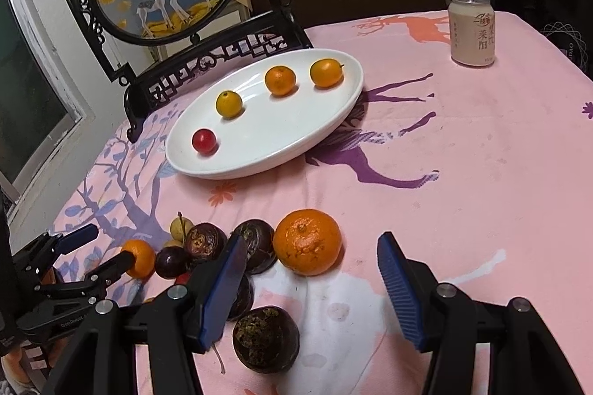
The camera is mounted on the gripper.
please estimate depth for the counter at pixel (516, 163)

~181 mm

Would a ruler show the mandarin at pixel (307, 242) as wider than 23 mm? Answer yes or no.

Yes

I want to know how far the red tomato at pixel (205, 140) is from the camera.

~291 mm

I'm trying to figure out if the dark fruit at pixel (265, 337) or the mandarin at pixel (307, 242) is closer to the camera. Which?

The dark fruit

